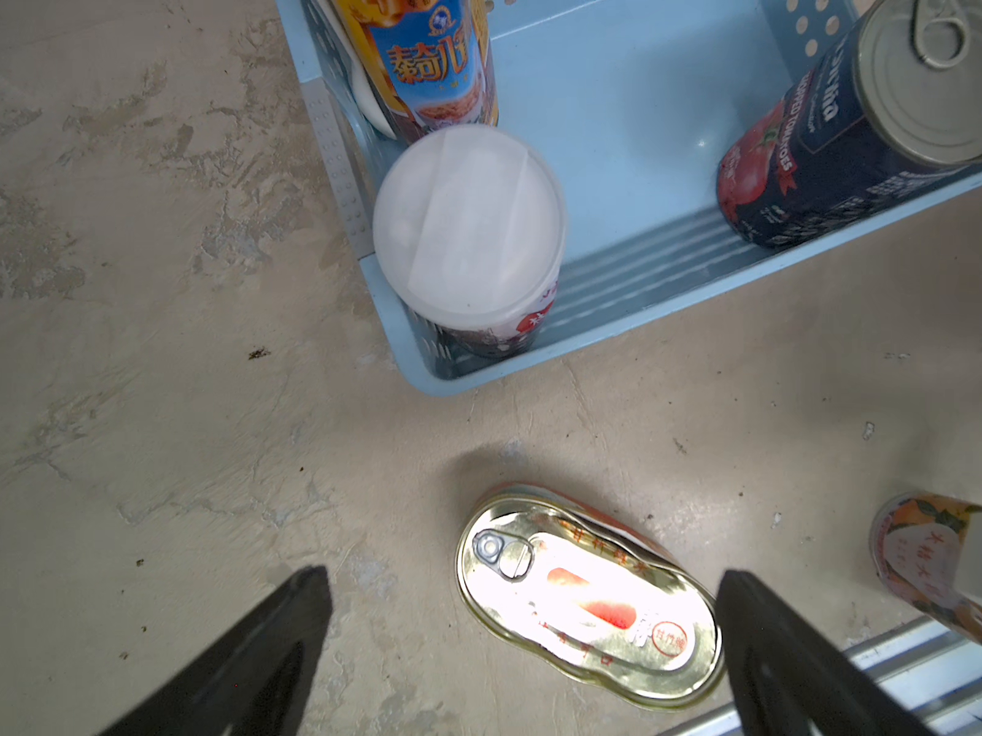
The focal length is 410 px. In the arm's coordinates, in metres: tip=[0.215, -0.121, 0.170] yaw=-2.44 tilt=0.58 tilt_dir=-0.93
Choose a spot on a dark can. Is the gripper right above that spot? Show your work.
Dark can: at (912, 100)
Where the gripper would land: (519, 479)
Error right in the image: about 0.145 m
Error up in the image: about 0.146 m
Image right, in the arm's axes = (cos(yaw), sin(yaw)) = (cos(-2.44), sin(-2.44)) = (-0.764, -0.645)
Image up, in the arm's axes = (-sin(yaw), cos(yaw)) = (0.645, -0.764)
Move = error right * image right + error up * image up = 0.145 * (-0.764, -0.645) + 0.146 * (0.645, -0.764) = (-0.017, -0.205) m
New position = tip + move = (0.215, -0.121) + (-0.017, -0.205) = (0.198, -0.326) m
Distance to move = sqrt((-0.017)^2 + (-0.205)^2) = 0.206 m
Lined up (within 0.02 m)? 0.206 >= 0.02, so no
